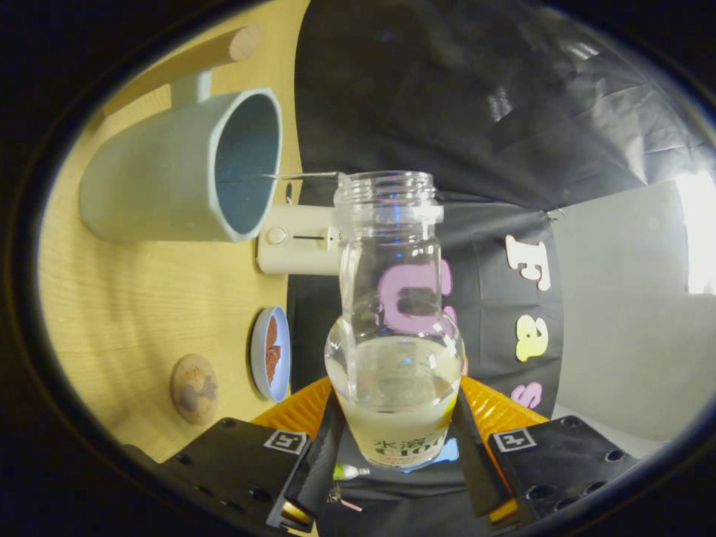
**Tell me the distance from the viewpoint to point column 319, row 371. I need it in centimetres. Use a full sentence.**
The range from the camera to point column 319, row 371 is 78.6 cm.

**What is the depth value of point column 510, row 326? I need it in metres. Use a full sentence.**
Seen from the camera, point column 510, row 326 lies at a depth of 0.985 m.

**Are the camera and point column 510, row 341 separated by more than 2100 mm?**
no

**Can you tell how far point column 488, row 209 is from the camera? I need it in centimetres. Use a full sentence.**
In this image, the depth of point column 488, row 209 is roughly 127.3 cm.

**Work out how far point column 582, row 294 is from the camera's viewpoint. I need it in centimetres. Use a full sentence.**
The estimated depth of point column 582, row 294 from the camera is 112.6 cm.

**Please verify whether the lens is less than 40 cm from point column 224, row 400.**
yes

